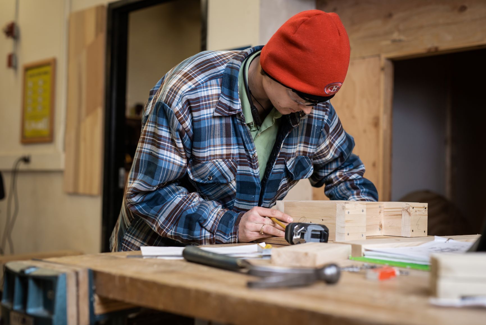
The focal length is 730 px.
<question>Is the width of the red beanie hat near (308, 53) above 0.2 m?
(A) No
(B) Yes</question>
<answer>B</answer>
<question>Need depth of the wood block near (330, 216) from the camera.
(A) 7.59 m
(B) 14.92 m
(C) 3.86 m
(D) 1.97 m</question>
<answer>D</answer>
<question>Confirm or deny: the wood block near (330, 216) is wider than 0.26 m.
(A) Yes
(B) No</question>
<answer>B</answer>
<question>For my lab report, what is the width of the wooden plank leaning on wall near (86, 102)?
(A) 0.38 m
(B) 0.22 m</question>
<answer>B</answer>
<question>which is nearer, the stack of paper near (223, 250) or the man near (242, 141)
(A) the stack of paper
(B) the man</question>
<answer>A</answer>
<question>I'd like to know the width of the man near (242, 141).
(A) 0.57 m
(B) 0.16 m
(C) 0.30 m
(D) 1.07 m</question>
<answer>A</answer>
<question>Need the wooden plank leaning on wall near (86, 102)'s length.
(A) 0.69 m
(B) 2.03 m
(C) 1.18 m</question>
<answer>C</answer>
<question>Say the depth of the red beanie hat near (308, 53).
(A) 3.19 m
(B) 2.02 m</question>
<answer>B</answer>
